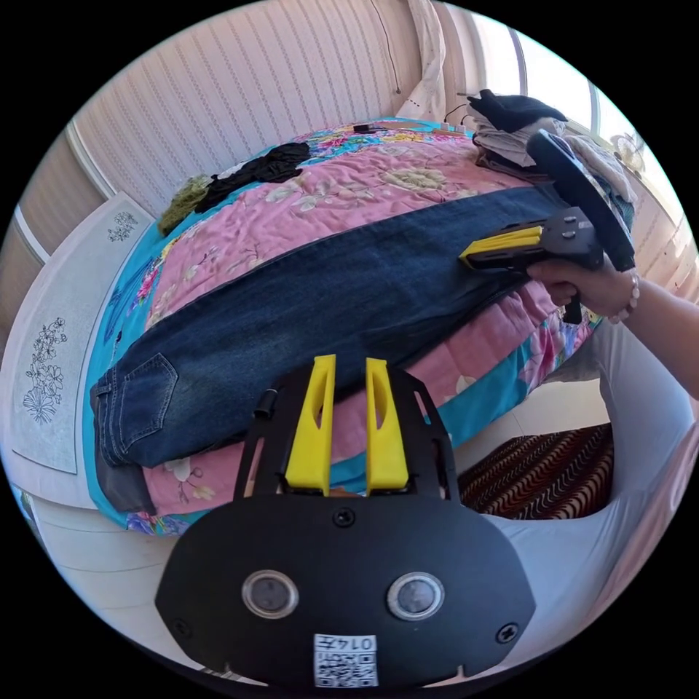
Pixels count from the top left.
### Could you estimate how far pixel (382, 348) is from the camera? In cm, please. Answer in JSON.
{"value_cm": 25.6}

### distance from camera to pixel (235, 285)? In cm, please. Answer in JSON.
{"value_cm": 31.5}

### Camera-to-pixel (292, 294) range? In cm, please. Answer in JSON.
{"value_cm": 30.2}

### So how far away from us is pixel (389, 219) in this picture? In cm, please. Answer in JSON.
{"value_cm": 32.0}

